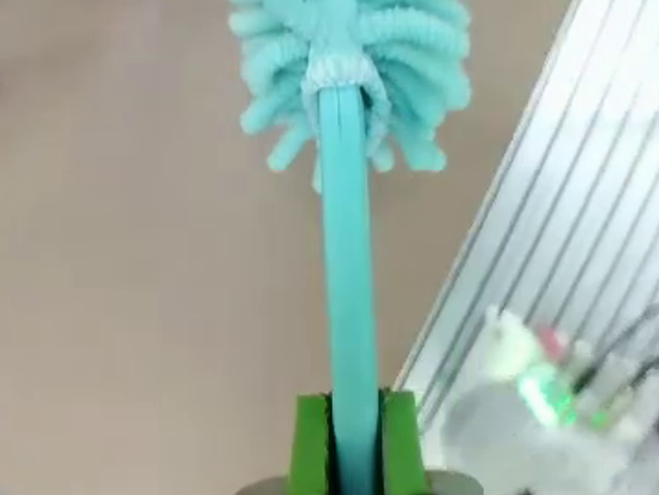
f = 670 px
Depth-wise, how much farther is the spot at [589, 36] than the spot at [119, 36]? Report lengths in cm. Leave out the unit.
13.1
How much larger is the depth of the spot at [519, 377] than that of the spot at [491, 36]? Report lengths in cm. Leave out the unit.
21.0
Less than 100cm between the lens and the spot at [183, 434]?
Yes
What distance separates the spot at [227, 229] from the camera? Report lengths in cm. Leave out the unit.
49.6
